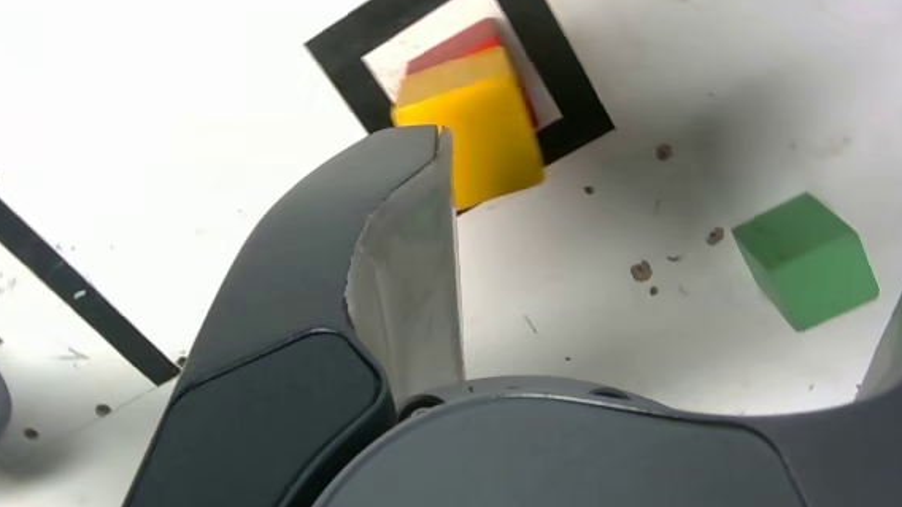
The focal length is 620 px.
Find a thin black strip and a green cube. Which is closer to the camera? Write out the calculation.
Thin black strip: at (57, 272), depth ≈ 31.7 cm
Green cube: at (804, 259), depth ≈ 26.8 cm
Depths: 26.8 < 31.7
Closer: green cube
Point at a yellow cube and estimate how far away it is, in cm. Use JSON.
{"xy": [478, 129], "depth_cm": 19.8}
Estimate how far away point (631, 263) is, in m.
0.315
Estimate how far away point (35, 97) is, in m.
0.277
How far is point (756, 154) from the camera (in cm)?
28.9
